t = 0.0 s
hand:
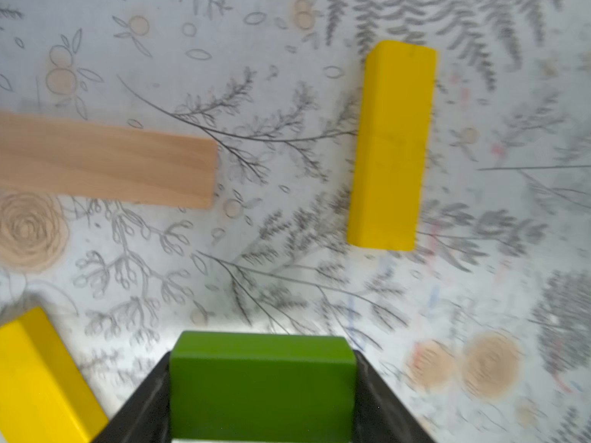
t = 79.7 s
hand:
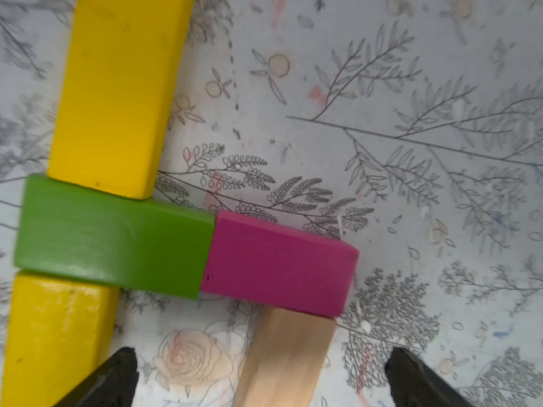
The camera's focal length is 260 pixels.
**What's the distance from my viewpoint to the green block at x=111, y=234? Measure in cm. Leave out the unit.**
9

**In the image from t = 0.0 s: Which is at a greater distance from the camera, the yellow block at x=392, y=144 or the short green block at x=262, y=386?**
yellow block

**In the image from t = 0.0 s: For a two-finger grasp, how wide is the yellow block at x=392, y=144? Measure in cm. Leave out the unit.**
3

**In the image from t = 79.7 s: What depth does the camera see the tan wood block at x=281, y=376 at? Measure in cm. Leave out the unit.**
11

